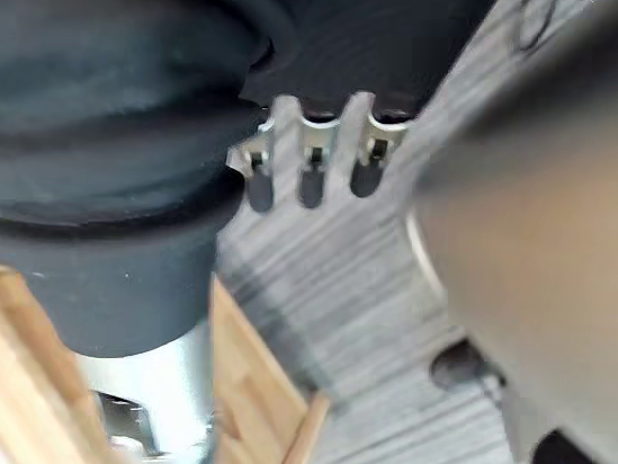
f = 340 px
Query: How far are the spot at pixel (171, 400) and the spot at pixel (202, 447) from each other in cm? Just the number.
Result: 2.2
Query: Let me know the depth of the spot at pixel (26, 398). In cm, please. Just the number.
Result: 27.2
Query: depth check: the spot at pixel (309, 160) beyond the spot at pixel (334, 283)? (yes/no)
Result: No
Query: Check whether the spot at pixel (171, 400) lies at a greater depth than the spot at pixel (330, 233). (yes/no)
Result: No
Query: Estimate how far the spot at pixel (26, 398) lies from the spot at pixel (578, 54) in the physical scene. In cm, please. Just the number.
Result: 39.8
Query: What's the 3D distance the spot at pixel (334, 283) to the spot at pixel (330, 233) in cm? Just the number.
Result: 9.1
